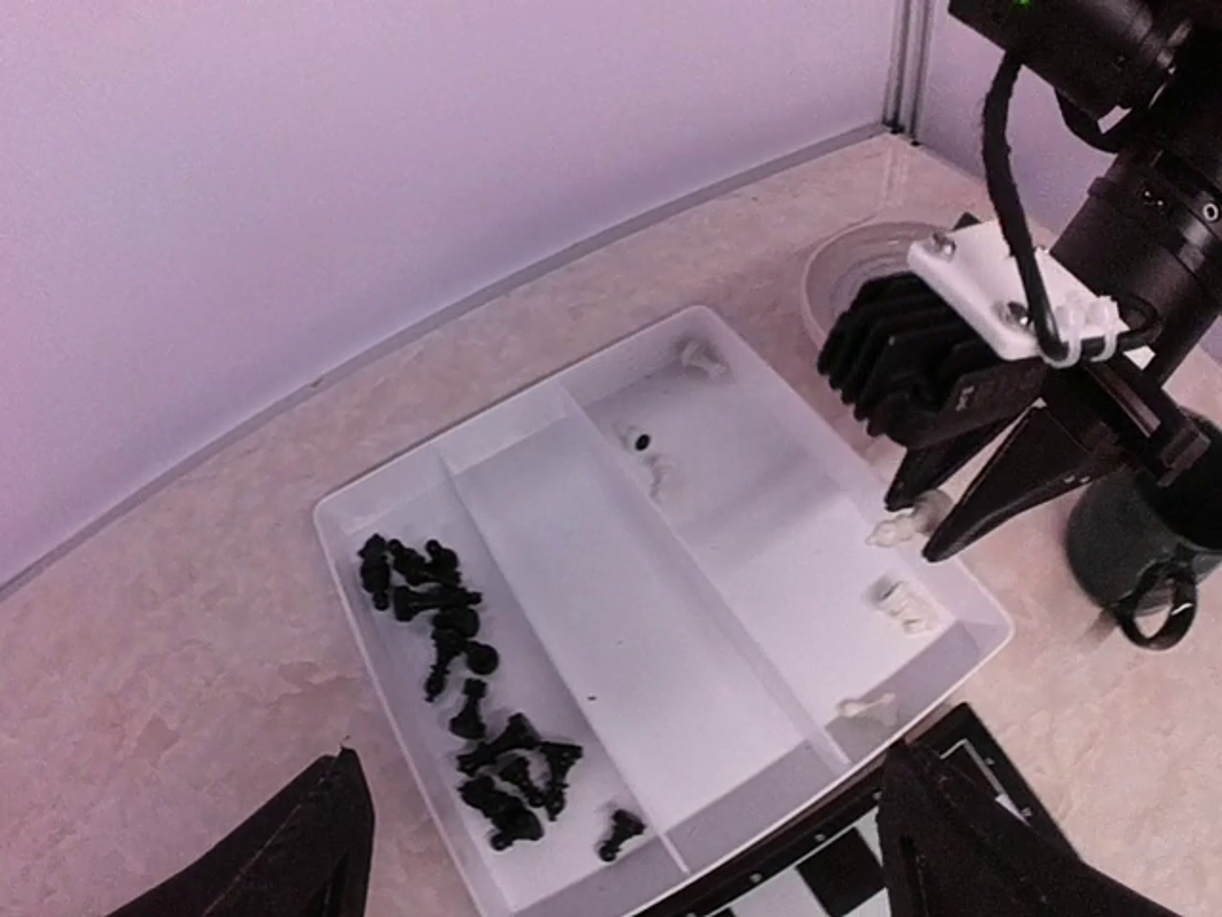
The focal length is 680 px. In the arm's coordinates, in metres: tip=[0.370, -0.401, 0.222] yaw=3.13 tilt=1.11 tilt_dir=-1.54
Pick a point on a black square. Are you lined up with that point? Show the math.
Black square: at (842, 874)
Where the gripper would land if it went straight down: (666, 863)
Gap right in the image ≈ 0.075 m
Gap up in the image ≈ -0.013 m
Image right, in the arm's axes = (cos(yaw), sin(yaw)) = (cos(3.13), sin(3.13)) = (-1.000, 0.012)
Image up, in the arm's axes = (-sin(yaw), cos(yaw)) = (-0.012, -1.000)
Move = gap right × image right + gap up × image up = 0.075 × (-1.000, 0.012) + (-0.013) × (-0.012, -1.000) = (-0.075, 0.014) m
Target = tip + move = (0.370, -0.401) + (-0.075, 0.014) = (0.295, -0.387) m
Distance to move = √((-0.075)² + 0.014²) = 0.076 m
Lined up (within 0.02 m)? 0.076 ≥ 0.02, so no
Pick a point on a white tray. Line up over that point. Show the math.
White tray: at (684, 621)
Where the gripper would land if it went straight down: (666, 863)
Gap right in the image ≈ 0.014 m
Gap up in the image ≈ 0.118 m
Image right, in the arm's axes = (cos(yaw), sin(yaw)) = (cos(3.13), sin(3.13)) = (-1.000, 0.012)
Image up, in the arm's axes = (-sin(yaw), cos(yaw)) = (-0.012, -1.000)
Move = gap right × image right + gap up × image up = 0.014 × (-1.000, 0.012) + 0.118 × (-0.012, -1.000) = (-0.015, -0.118) m
Target = tip + move = (0.370, -0.401) + (-0.015, -0.118) = (0.355, -0.519) m
Distance to move = √((-0.015)² + (-0.118)²) = 0.119 m
Lined up already (within 0.02 m)? 0.119 ≥ 0.02, so no
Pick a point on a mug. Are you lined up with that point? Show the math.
Mug: at (1142, 539)
Where the gripper would land if it went straight down: (666, 863)
Gap right in the image ≈ 0.235 m
Gap up in the image ≈ 0.101 m
Image right, in the arm's axes = (cos(yaw), sin(yaw)) = (cos(3.13), sin(3.13)) = (-1.000, 0.012)
Image up, in the arm's axes = (-sin(yaw), cos(yaw)) = (-0.012, -1.000)
Move = gap right × image right + gap up × image up = 0.235 × (-1.000, 0.012) + 0.101 × (-0.012, -1.000) = (-0.236, -0.098) m
Target = tip + move = (0.370, -0.401) + (-0.236, -0.098) = (0.134, -0.499) m
Distance to move = √((-0.236)² + (-0.098)²) = 0.256 m
Lined up (within 0.02 m)? 0.256 ≥ 0.02, so no
